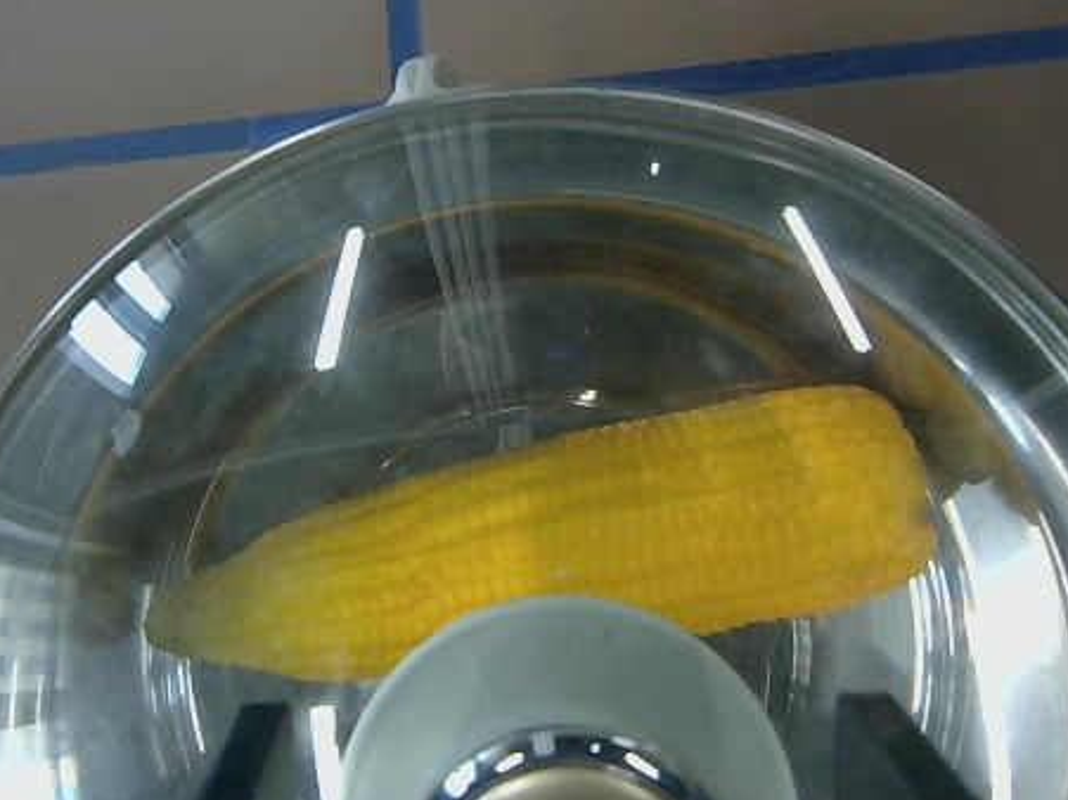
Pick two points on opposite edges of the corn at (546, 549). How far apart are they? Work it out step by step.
True span: about 17.5 cm
Opposite edges: (148, 625), (923, 478)
Apparent span = sqrt((923 - 148)^2 + (625 - 478)^2) = 789 px
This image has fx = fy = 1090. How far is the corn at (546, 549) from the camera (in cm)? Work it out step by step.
Distance = focal length * true span / apparent span = 1090 * 17.5 / 789 = 24.2 cm
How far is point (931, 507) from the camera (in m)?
0.238
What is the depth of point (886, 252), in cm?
20.6
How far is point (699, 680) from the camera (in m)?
0.157
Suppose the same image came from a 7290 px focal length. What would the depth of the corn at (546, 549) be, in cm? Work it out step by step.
Distance = focal length * true span / apparent span = 7290 * 17.5 / 789 = 161.7 cm
